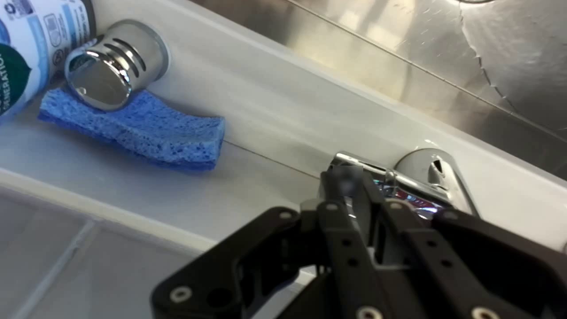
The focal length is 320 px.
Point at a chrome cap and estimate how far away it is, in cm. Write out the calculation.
Pixel: (118, 64)
Opposite edges: (75, 94), (160, 37)
Span in the image = sqrt((160 - 75)^2 + (94 - 37)^2) = 102 px
Actual span ≈ 6.9 cm
Depth = focal length * actual span / span in the image = 320 * 6.9 / 102 = 21.6 cm
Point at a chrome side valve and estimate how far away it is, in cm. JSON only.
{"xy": [416, 188], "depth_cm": 22.4}
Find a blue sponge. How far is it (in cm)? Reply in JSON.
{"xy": [145, 133], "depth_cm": 22.0}
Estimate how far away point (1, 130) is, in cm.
21.0
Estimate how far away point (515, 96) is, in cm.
41.8
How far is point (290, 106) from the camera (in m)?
0.260
